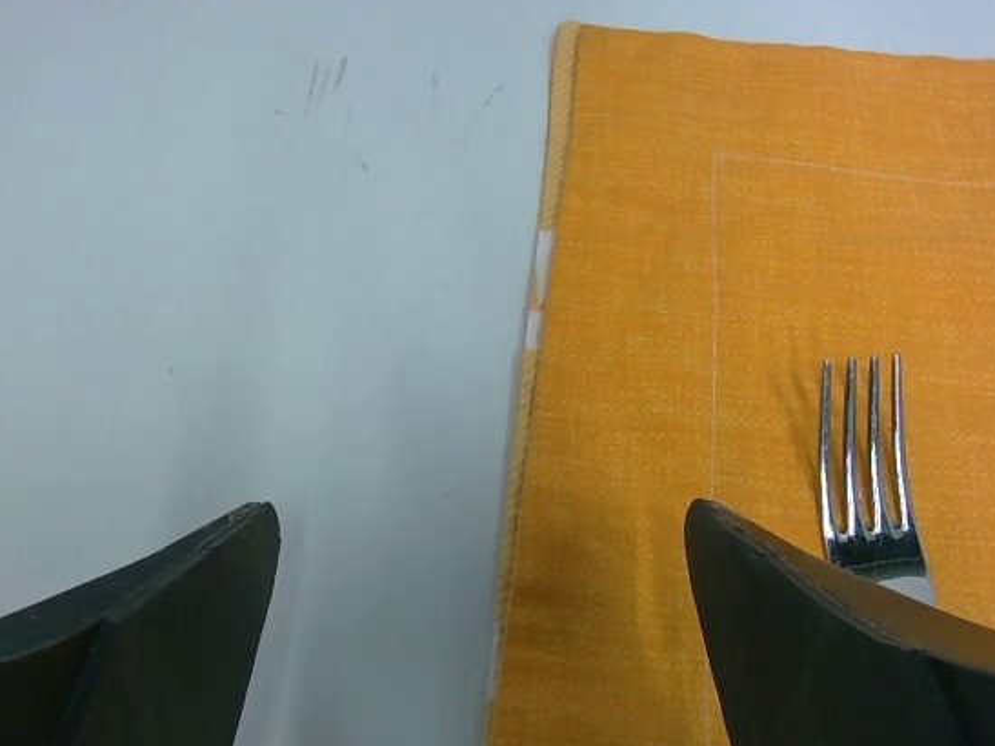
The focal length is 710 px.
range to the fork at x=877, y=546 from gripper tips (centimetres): 10
